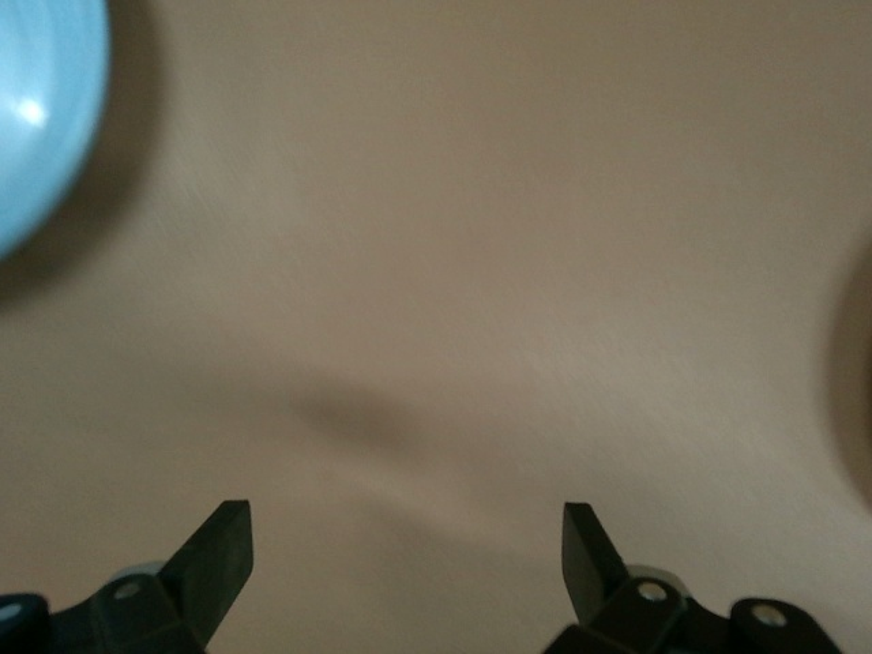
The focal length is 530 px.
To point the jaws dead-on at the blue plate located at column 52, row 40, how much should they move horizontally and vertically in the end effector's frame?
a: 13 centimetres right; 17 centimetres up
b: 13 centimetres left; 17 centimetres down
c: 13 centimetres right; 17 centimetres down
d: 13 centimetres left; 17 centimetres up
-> d
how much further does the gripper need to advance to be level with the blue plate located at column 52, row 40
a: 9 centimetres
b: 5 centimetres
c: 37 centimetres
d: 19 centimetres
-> b
